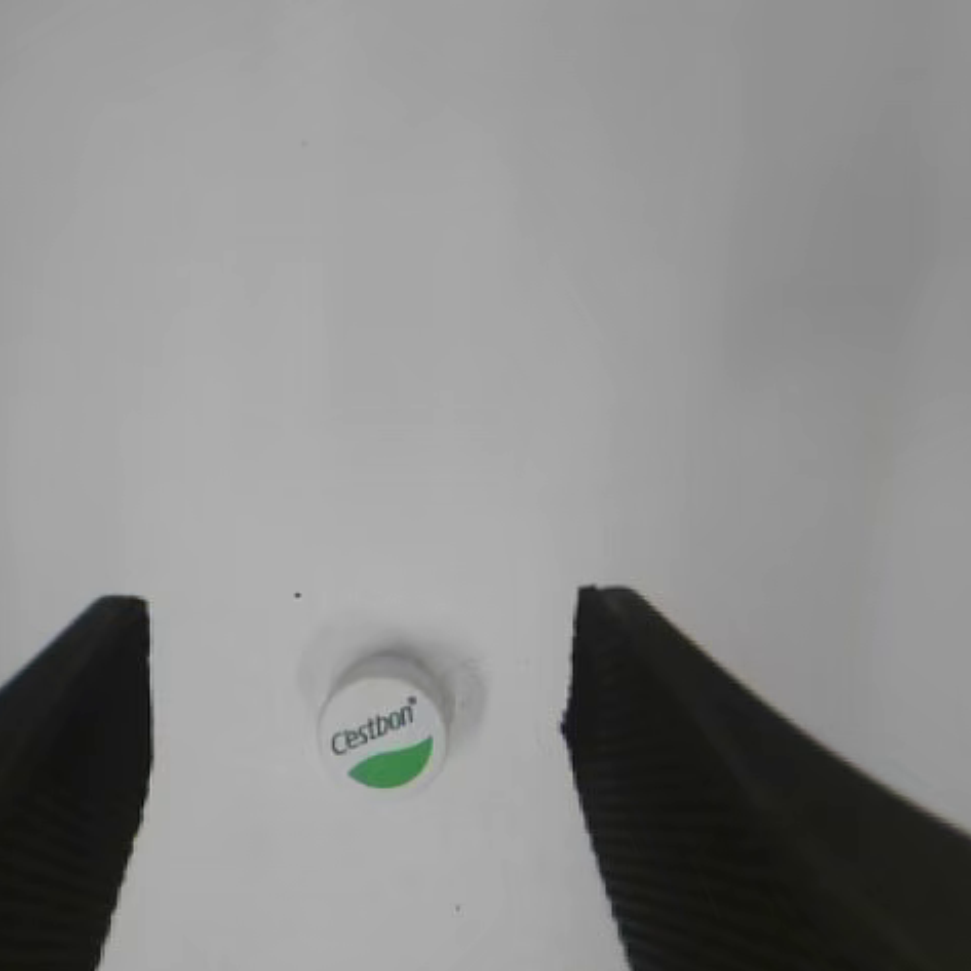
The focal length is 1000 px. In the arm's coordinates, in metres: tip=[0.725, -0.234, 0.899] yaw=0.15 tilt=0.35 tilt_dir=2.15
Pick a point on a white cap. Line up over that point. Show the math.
White cap: at (382, 727)
Spot straight below the gripper: (426, 517)
Offset right in the image ≈ -0.010 m
Offset up in the image ≈ -0.050 m
Image right, in the arm's axes = (cos(yaw), sin(yaw)) = (cos(0.15), sin(0.15)) = (0.989, 0.149)
Image up, in the arm's axes = (-sin(yaw), cos(yaw)) = (-0.149, 0.989)
Move = offset right · image right + offset up · image up = -0.010 · (0.989, 0.149) + (-0.050) · (-0.149, 0.989) = (-0.002, -0.051) m
Goal = tip + move = (0.725, -0.234) + (-0.002, -0.051) = (0.723, -0.285) m
Length of the move = √((-0.002)² + (-0.051)²) = 0.051 m
Lined up before the move (within 0.02 m)? 0.051 ≥ 0.02, so no
